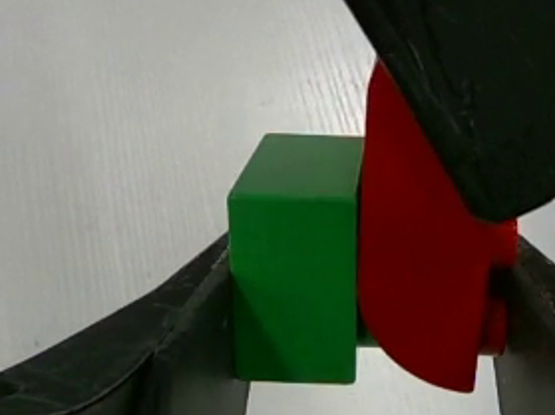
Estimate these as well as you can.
Question: Which of the point at (271, 326) or the point at (34, 155) is the shorter distance from the camera? Use a full sentence.
Answer: Between the point at (271, 326) and the point at (34, 155), the one closer to the camera is the point at (271, 326).

